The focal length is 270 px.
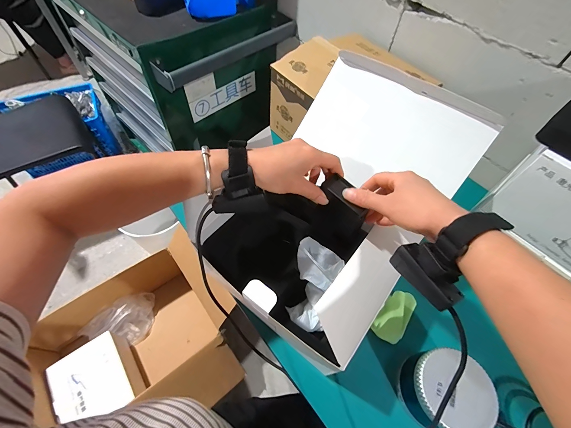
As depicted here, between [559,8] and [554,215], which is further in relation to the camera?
[559,8]

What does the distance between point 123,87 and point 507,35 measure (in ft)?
4.510

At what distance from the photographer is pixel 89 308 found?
3.308 feet

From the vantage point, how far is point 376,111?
462mm

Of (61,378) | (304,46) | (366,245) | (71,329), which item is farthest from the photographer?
(71,329)

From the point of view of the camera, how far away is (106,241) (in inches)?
53.68

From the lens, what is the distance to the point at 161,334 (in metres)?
1.123

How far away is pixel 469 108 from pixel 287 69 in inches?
13.61

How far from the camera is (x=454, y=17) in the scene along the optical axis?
524 millimetres

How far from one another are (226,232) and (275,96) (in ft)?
1.145

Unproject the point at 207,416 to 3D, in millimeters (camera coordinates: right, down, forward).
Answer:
(-84, 218, 296)

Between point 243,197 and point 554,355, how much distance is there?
0.311m

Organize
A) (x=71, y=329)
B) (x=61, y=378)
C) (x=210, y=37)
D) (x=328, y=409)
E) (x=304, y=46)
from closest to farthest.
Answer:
(x=328, y=409)
(x=304, y=46)
(x=210, y=37)
(x=61, y=378)
(x=71, y=329)

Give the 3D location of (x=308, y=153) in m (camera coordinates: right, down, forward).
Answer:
(0.028, -0.074, 0.332)

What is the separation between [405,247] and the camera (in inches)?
11.20

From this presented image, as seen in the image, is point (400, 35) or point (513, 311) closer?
point (513, 311)

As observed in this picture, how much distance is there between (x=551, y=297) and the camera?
0.191m

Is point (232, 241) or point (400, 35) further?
point (400, 35)

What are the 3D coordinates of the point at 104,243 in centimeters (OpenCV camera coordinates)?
(-90.1, 14.7, 135.8)

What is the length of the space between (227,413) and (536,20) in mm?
887

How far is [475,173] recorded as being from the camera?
65.6 cm

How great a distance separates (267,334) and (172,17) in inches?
33.71

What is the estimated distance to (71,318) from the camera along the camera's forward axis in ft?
3.253
